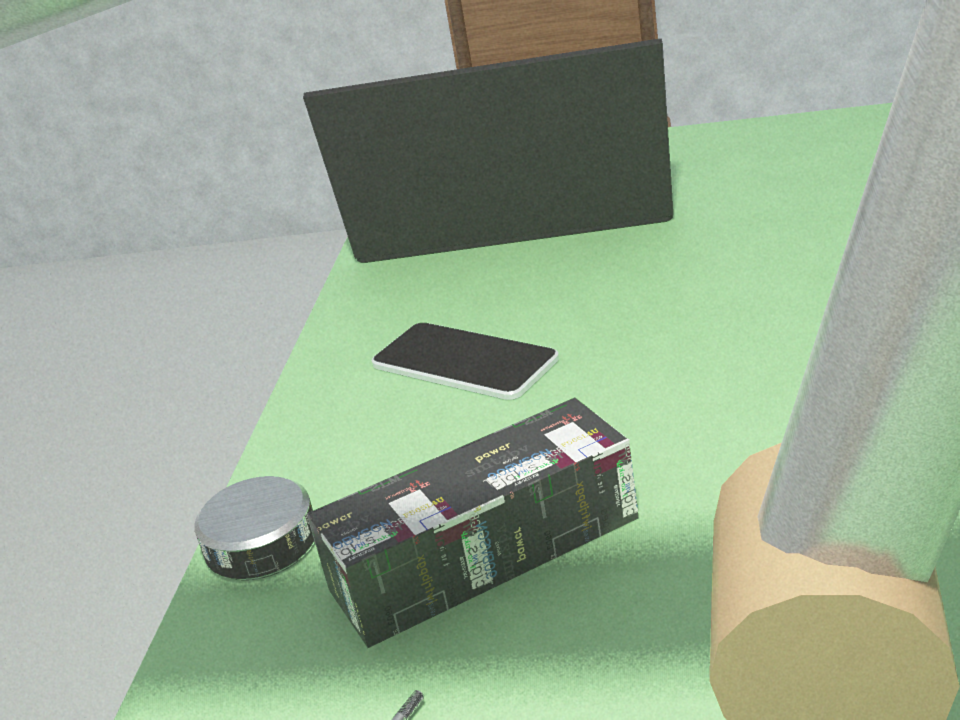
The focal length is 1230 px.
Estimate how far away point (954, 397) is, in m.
0.402
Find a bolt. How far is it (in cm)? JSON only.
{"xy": [409, 706], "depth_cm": 73.3}
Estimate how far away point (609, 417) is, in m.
0.979
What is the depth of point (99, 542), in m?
2.382
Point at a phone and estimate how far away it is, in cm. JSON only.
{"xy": [466, 360], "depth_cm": 107.7}
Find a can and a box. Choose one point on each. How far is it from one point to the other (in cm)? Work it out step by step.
Can: pixel (255, 528), depth ≈ 86.9 cm
Box: pixel (473, 518), depth ≈ 79.4 cm
Gap across the image ≈ 15.5 cm
Depth gap = 86.9 - 79.4 = 7.5 cm
Total distance = √(gap across the image² + depth gap²) = √(15.5² + 7.5²) = 17.2 cm
